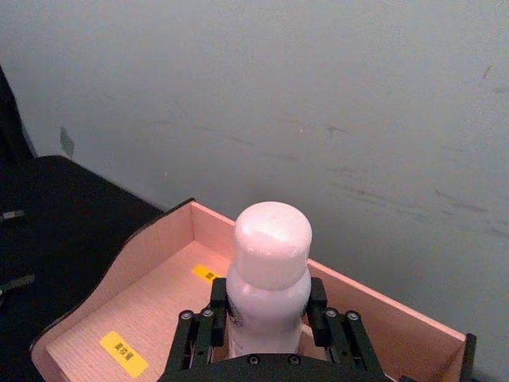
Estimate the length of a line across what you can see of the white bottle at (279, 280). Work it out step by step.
Physical span ≈ 3.8 cm
Edge pixels: (227, 279), (309, 281)
Apparent span = sqrt((309 - 227)^2 + (281 - 279)^2) = 82 px
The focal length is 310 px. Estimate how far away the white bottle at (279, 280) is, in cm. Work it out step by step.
Depth = focal length * physical span / apparent span = 310 * 3.8 / 82 = 14.4 cm
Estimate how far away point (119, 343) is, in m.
0.261
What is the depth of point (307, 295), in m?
0.145
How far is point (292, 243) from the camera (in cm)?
12.7
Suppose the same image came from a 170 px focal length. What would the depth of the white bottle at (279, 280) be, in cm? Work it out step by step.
Depth = focal length * physical span / apparent span = 170 * 3.8 / 82 = 7.9 cm
